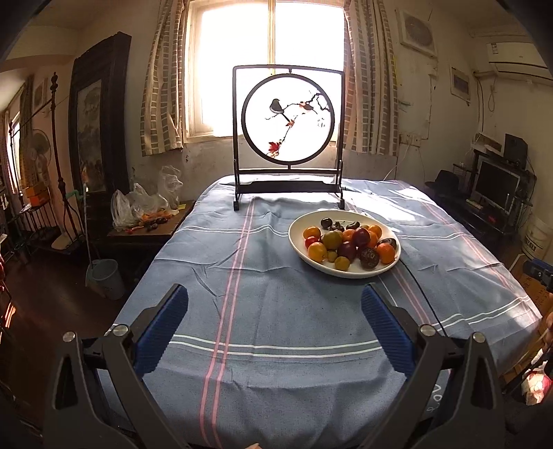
| 3D dist the point at (286, 44) to the table at (276, 345) | 154.1 cm |
| depth to the dark-framed round bird screen | 60.1 cm |
| blue tablecloth position in the image | (269, 311) |
| 3D dist the point at (270, 121) to the point at (354, 200) | 39.4 cm |
| the point at (297, 325) depth value | 29.2 cm |
